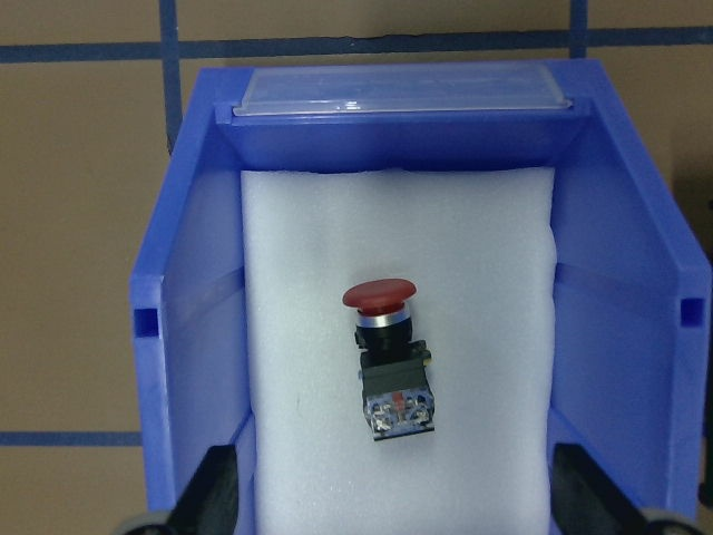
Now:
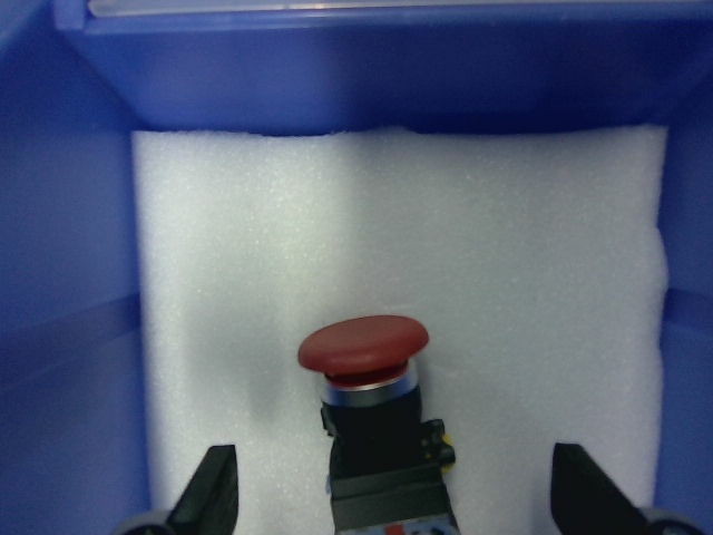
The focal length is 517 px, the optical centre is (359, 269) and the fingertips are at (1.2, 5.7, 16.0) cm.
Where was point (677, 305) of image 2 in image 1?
[563, 273]
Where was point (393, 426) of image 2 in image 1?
[396, 338]
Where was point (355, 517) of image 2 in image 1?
[376, 388]
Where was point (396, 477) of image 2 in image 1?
[398, 366]
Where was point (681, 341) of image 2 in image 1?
[565, 294]
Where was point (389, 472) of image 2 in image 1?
[394, 363]
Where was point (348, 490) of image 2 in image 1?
[371, 374]
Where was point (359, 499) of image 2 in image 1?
[378, 378]
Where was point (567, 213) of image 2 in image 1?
[497, 218]
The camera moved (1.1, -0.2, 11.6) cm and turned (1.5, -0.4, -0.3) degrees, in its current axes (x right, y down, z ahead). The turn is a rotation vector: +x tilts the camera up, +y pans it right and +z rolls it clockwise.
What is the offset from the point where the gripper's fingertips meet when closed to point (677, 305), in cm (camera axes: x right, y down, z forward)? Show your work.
In image 1: (563, 273)
Lens distortion: small
Corrected for the turn = (563, 273) rotated by (-1.5, 0.4, 0.3) degrees = (567, 288)
Parallax in x = 567 - 677 = -110 px
Pixels from centre = 567 - 359 = 208 px
Depth = (focal length * move right - pixels from centre * move ahead) / parallax = (517 * 1.1 - 208 * 11.6) / (-110) = (568.7 - 2412.8) / (-110) = -1844.1 / (-110) = 16.8 cm
Right of the camera = (x - centre x) * depth / focal length = (677 - 359) * 16.8 / 517 = 10.3 cm
Down from the camera = (y - centre y) * depth / focal length = (305 - 269) * 16.8 / 517 = 1.2 cm
From the fingertips = (right, down, depth) - fingertips = (10.3, 1.2, 16.8) - (1.2, 5.7, 16.0) = (9.1, -4.5, 0.8) cm
Between the fingers? no
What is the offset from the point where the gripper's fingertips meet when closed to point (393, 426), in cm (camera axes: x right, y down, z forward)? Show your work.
In image 1: (396, 338)
Lens distortion: small
Corrected for the turn = (396, 338) rotated by (-1.5, 0.4, 0.3) degrees = (399, 352)
Parallax in y = 352 - 426 = -74 px
Pixels from centre = 352 - 269 = 83 px
Depth = (focal length * move down - pixels from centre * move ahead) / parallax = (517 * (-0.2) - 83 * 11.6) / (-74) = (-103.4 - 962.8) / (-74) = -1066.2 / (-74) = 14.4 cm
Right of the camera = (x - centre x) * depth / focal length = (393 - 359) * 14.4 / 517 = 0.9 cm
Down from the camera = (y - centre y) * depth / focal length = (426 - 269) * 14.4 / 517 = 4.4 cm
From the fingertips = (right, down, depth) - fingertips = (0.9, 4.4, 14.4) - (1.2, 5.7, 16.0) = (-0.3, -1.3, -1.6) cm
Between the fingers? maybe
